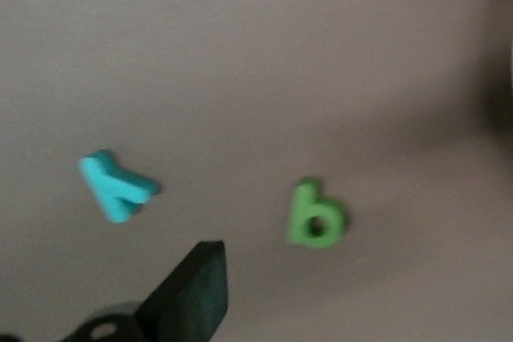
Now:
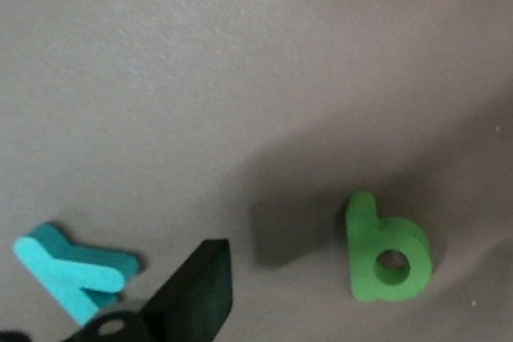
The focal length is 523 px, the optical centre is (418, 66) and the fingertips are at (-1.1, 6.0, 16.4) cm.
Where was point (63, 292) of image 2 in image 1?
[105, 198]
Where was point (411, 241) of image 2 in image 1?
[332, 214]
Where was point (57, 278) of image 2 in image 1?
[102, 187]
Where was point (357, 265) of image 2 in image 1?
[293, 222]
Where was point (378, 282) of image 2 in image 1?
[304, 234]
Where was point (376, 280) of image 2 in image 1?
[303, 233]
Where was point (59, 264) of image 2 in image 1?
[106, 179]
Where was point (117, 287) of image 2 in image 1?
[142, 200]
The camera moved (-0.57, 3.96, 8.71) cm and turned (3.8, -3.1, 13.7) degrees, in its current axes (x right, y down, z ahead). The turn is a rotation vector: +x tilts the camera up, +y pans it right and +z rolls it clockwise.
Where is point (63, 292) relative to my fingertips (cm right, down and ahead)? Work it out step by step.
Match in image 1: (105, 198)
Lens distortion: small
Without the rotation = (105, 198) rotated by (-3.8, 3.1, -13.7) degrees = (179, 298)
Disparity in x = 179 - 63 = 116 px
Pixels from centre = 179 - 418 = -239 px
Depth = (focal length * move right - pixels from centre * move ahead) / disparity = (523 * (-0.57) - (-239) * 8.71) / 116 = (-298.11 - (-2081.69)) / 116 = 1783.58 / 116 = 15.4 cm
Right of the camera = (x - centre x) * depth / focal length = (63 - 418) * 15.4 / 523 = -10.5 cm
Down from the camera = (y - centre y) * depth / focal length = (292 - 66) * 15.4 / 523 = 6.7 cm
From the fingertips = (right, down, depth) - fingertips = (-10.5, 6.7, 15.4) - (-1.1, 6.0, 16.4) = (-9.4, 0.7, -1.0) cm
Would the fingertips close on that exact spot? no
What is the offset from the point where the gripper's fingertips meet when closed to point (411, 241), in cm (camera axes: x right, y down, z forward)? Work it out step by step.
Match in image 1: (332, 214)
Lens distortion: small
Without the rotation = (332, 214) rotated by (-3.8, 3.1, -13.7) degrees = (401, 264)
Disparity in y = 264 - 241 = 23 px
Pixels from centre = 264 - 66 = 198 px
Depth = (focal length * move down - pixels from centre * move ahead) / disparity = (523 * 3.96 - 198 * 8.71) / 23 = (2071.08 - 1724.58) / 23 = 346.5 / 23 = 15.1 cm
Right of the camera = (x - centre x) * depth / focal length = (411 - 418) * 15.1 / 523 = -0.2 cm
Down from the camera = (y - centre y) * depth / focal length = (241 - 66) * 15.1 / 523 = 5.1 cm
From the fingertips = (right, down, depth) - fingertips = (-0.2, 5.1, 15.1) - (-1.1, 6.0, 16.4) = (0.9, -0.9, -1.3) cm
Would the fingertips close on that exact spot? yes
